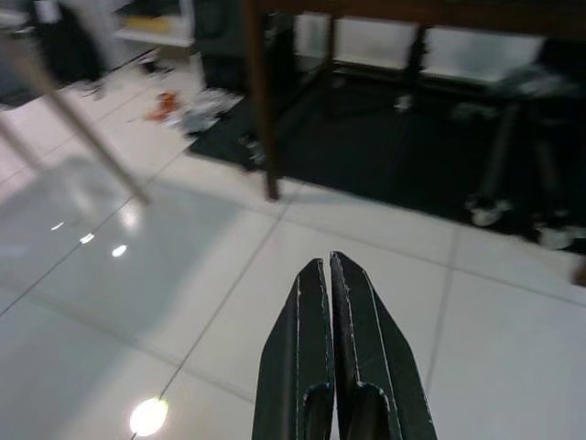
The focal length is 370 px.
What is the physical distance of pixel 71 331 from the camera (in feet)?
3.063

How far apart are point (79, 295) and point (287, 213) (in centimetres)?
64.1

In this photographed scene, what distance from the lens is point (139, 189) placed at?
1239mm

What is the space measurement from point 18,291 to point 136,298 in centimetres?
34.1

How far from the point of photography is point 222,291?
3.289ft

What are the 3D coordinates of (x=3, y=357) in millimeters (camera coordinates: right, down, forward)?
(-710, 341, 893)

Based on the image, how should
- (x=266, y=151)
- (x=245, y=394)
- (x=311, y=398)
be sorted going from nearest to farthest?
(x=311, y=398)
(x=245, y=394)
(x=266, y=151)

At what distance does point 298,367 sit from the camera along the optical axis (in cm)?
6.8

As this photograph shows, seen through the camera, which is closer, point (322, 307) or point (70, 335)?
point (322, 307)

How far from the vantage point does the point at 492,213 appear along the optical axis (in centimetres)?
108.5

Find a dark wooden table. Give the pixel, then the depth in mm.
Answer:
(258, 102), 972 mm

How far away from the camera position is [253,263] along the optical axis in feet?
3.500

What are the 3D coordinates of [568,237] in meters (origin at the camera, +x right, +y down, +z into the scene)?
(0.753, 0.060, 1.028)

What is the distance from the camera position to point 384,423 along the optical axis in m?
0.064

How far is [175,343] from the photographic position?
905 millimetres

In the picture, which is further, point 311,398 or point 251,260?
point 251,260

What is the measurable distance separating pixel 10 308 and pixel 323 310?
3.978 feet

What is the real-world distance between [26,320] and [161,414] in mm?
468
